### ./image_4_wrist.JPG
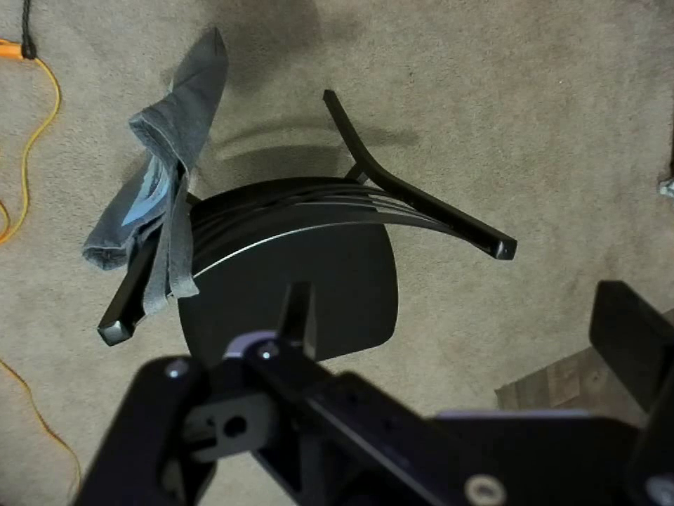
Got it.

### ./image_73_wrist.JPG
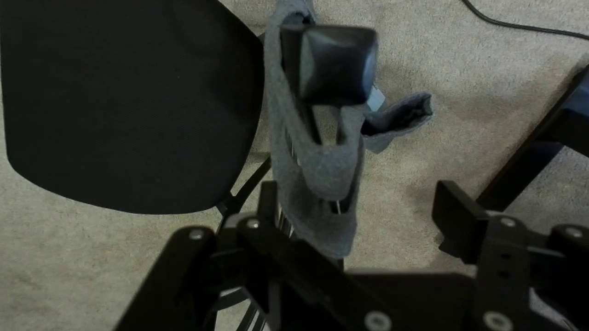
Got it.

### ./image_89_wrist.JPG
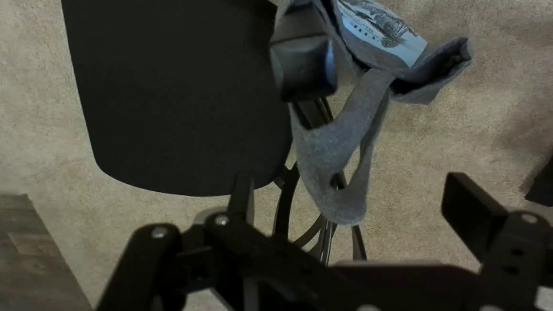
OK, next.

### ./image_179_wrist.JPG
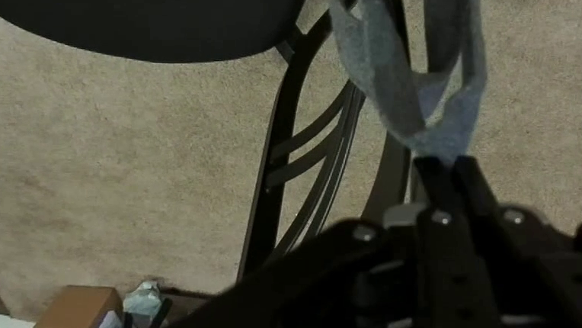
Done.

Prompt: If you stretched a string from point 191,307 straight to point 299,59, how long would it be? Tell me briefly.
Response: roughly 1.33 m

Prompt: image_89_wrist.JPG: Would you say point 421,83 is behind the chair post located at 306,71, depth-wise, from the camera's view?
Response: Yes

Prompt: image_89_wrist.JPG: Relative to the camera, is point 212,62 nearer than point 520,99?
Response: Yes

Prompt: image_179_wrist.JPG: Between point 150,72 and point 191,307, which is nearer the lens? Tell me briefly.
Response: point 150,72

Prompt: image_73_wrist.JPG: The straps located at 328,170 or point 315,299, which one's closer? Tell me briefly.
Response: Point 315,299, it seems.

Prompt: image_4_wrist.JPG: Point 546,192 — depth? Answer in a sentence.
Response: The depth is 1.68 m.

